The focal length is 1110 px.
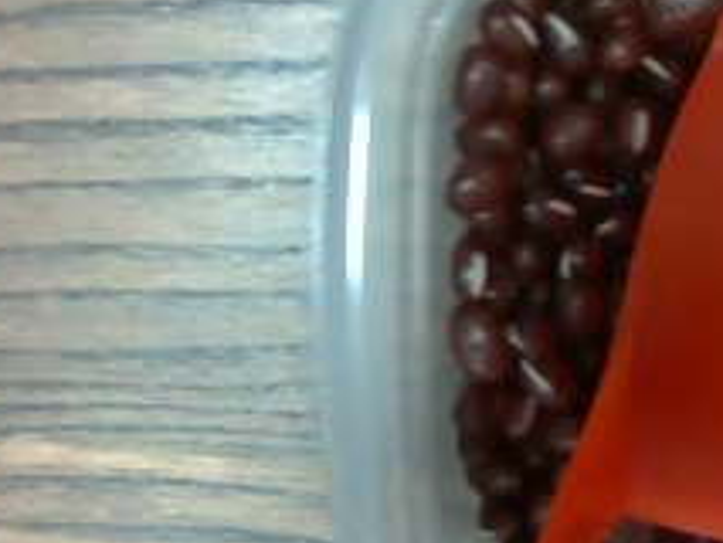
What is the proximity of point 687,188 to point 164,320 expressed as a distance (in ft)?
0.320

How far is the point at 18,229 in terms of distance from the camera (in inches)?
7.41

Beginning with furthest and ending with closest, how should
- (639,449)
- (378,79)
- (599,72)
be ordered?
(378,79) → (599,72) → (639,449)

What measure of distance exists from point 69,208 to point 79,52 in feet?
0.080

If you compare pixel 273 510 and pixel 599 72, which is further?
pixel 273 510

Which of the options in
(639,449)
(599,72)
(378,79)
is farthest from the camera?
(378,79)

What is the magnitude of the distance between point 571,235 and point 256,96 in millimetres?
60

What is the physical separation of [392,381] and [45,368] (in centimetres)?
5.7

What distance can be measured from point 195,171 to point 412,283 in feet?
0.126

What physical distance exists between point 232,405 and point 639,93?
0.087 meters

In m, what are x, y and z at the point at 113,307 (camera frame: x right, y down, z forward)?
(-0.039, 0.006, 0.188)

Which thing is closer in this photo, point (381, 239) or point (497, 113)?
point (497, 113)

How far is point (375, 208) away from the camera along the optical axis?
0.179 meters

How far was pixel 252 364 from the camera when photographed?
187 millimetres

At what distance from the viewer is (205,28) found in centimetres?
17.8

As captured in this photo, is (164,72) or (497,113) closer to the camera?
(497,113)

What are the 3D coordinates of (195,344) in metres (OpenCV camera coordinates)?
(-0.026, 0.012, 0.187)

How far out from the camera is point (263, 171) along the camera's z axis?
18.1 centimetres

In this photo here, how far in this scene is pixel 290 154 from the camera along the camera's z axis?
0.590 ft

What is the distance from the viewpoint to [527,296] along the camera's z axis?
146 millimetres

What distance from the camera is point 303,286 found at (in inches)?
7.21

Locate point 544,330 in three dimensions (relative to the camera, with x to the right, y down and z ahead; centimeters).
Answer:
(2.4, 0.8, 14.4)

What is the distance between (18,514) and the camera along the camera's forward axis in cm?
19.7
